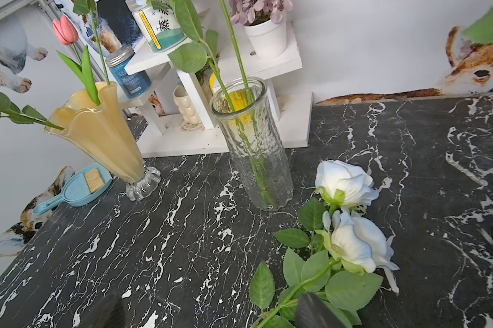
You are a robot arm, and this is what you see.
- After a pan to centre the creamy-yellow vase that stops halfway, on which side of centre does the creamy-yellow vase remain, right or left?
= left
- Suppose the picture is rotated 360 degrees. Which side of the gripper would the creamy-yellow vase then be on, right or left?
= left
